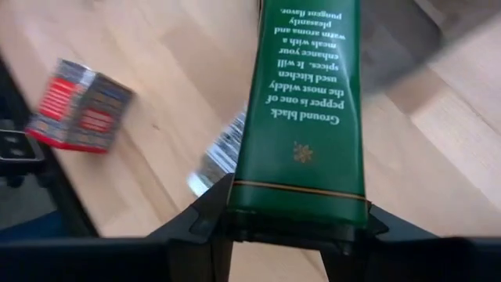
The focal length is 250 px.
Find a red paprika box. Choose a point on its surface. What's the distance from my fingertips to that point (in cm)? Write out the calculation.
Where the fingertips would meet: at (273, 185), depth ≈ 10.9 cm
Red paprika box: at (73, 124), depth ≈ 23.8 cm
Ahead = object depth - fingertip depth = 23.8 - 10.9 = 12.9 cm
Right of the fingertips ≈ -17.6 cm
Down from the fingertips ≈ -3.6 cm
Total distance = √(ahead² + right² + down²) = √(12.9² + (-17.6)² + (-3.6)²) = 22.1 cm
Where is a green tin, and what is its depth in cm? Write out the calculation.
Location: (298, 181)
Edges: (247, 113), (359, 113)
Size in the image = 359 - 247 = 112 px
True size ≈ 3.1 cm
Distance = focal length × true size / size in the image = 250 × 3.1 / 112 = 6.9 cm
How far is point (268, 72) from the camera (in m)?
0.07
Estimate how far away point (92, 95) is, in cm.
24.5
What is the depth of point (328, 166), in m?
0.06
